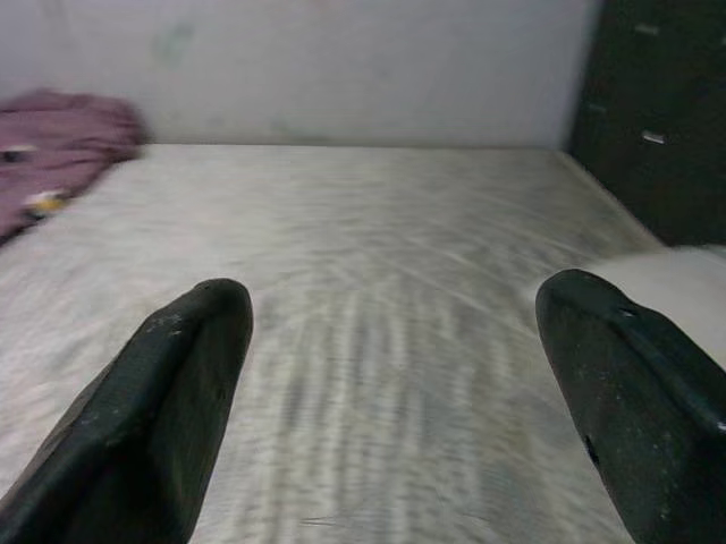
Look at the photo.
Where along the depth axis is point (193, 331), counting from the camera? (in mm) Format: JSON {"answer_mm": 75}
How far back from the lens is point (516, 453)? (in mm) Format: JSON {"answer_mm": 502}
Along the viewing direction, how far away is point (653, 25)? (in mm) Format: JSON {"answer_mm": 904}
What distance is point (547, 350) from the camera at? (in mm) Format: JSON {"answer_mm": 99}
